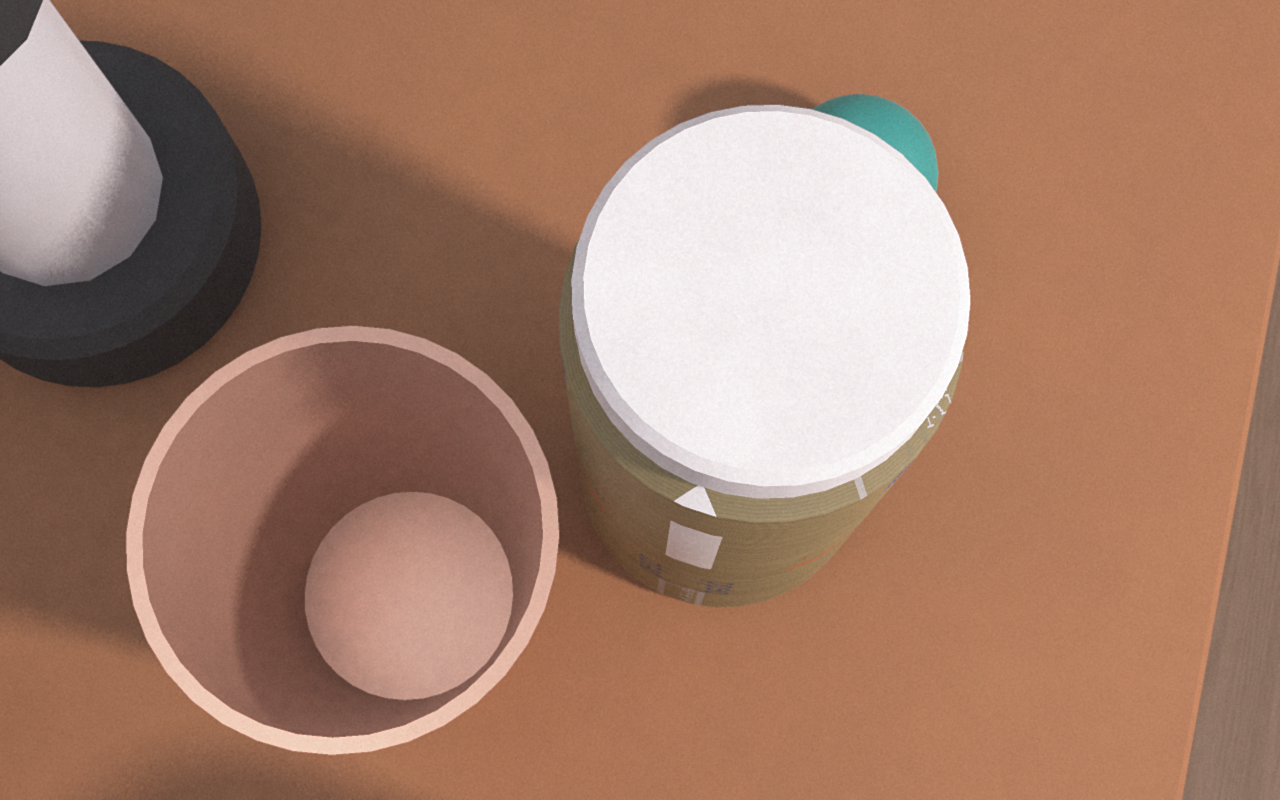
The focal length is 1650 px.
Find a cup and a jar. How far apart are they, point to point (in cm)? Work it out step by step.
Cup: pixel (342, 540), depth ≈ 40.5 cm
Jar: pixel (756, 346), depth ≈ 26.2 cm
Offset in the image plane ≈ 10.1 cm
Depth offset = 40.5 − 26.2 = 14.3 cm
Straight-line distance = √(offset in the image plane² + depth offset²) = √(10.1² + 14.3²) = 17.5 cm
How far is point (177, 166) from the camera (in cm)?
39.5
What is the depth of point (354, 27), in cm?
44.2
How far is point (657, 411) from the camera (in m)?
0.260
